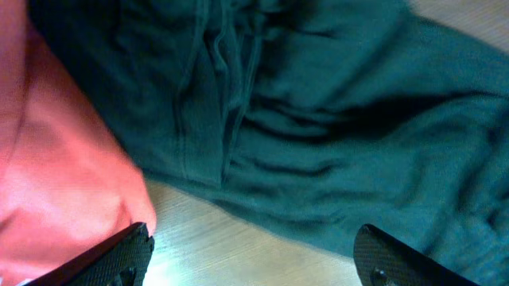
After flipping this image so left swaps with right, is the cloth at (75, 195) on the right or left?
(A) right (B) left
(A) right
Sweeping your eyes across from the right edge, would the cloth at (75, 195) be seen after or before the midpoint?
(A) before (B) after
(B) after
